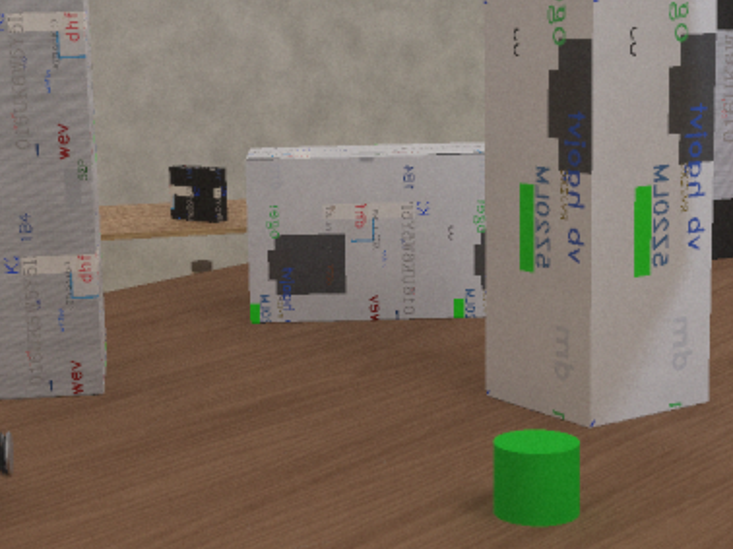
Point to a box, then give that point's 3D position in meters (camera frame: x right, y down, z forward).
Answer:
(365, 233), at (-0.001, -0.022, 0.859)

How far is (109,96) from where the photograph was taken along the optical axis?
2.940 meters

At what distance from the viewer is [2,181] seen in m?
0.692

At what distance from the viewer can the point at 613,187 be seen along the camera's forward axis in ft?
2.080

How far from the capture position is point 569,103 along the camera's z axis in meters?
0.633

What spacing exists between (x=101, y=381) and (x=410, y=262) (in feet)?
0.709

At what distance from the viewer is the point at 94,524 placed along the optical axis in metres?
0.537

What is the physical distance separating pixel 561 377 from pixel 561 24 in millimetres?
146

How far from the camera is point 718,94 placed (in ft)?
3.359

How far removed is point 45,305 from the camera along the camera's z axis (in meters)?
0.704

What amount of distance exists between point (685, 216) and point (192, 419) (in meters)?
0.226

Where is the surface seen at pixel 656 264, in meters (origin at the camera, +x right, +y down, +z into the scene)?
(0.120, -0.004, 0.653)

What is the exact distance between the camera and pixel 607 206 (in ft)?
2.078

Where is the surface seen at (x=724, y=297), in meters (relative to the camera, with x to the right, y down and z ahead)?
(0.208, 0.014, 0.914)
